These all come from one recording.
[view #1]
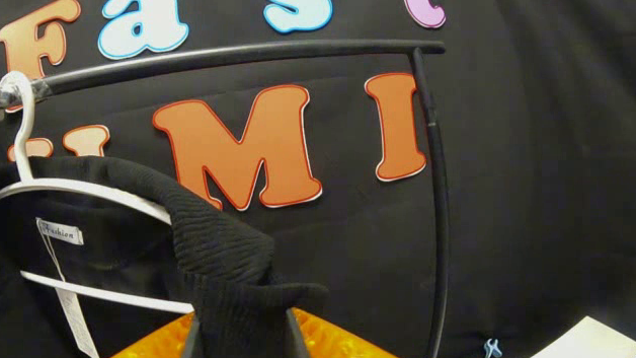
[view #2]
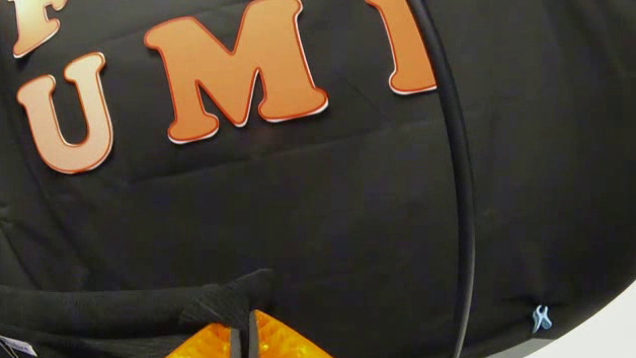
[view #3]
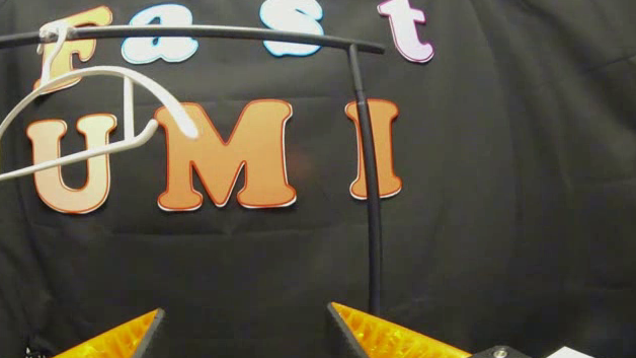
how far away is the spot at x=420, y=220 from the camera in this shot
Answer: The spot at x=420, y=220 appears at a camera distance of 1021 millimeters.
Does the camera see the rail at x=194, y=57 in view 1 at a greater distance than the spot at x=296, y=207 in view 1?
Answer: no
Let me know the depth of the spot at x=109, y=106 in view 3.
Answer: The camera is separated from the spot at x=109, y=106 in view 3 by 787 millimeters.
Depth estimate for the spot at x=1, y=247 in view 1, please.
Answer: The range from the camera to the spot at x=1, y=247 in view 1 is 192 millimeters.
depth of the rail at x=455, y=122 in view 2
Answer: In camera coordinates, the rail at x=455, y=122 in view 2 has a depth of 297 millimeters.
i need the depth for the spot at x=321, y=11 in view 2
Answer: Along the camera's viewing axis, the spot at x=321, y=11 in view 2 is 686 millimeters out.
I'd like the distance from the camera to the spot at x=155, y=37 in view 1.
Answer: The range from the camera to the spot at x=155, y=37 in view 1 is 678 millimeters.
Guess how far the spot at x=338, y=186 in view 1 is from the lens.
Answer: The depth of the spot at x=338, y=186 in view 1 is 857 millimeters.
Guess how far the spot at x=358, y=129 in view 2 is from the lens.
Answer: The photo places the spot at x=358, y=129 in view 2 at a depth of 762 millimeters.
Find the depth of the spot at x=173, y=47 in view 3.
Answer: Looking through the camera, the spot at x=173, y=47 in view 3 is about 848 millimeters away.
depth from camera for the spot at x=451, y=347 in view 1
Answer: By my estimate, the spot at x=451, y=347 in view 1 is 1210 millimeters from the camera.
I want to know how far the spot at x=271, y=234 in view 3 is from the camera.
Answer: From the lens, the spot at x=271, y=234 in view 3 is about 893 millimeters away.
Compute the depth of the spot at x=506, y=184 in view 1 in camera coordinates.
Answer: The photo places the spot at x=506, y=184 in view 1 at a depth of 1090 millimeters.
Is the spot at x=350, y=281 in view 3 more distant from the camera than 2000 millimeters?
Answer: no
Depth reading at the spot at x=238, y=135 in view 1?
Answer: Seen from the camera, the spot at x=238, y=135 in view 1 lies at a depth of 762 millimeters.
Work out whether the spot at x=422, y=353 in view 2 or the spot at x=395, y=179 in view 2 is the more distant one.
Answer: Between the spot at x=422, y=353 in view 2 and the spot at x=395, y=179 in view 2, the greater distance from the camera belongs to the spot at x=422, y=353 in view 2.
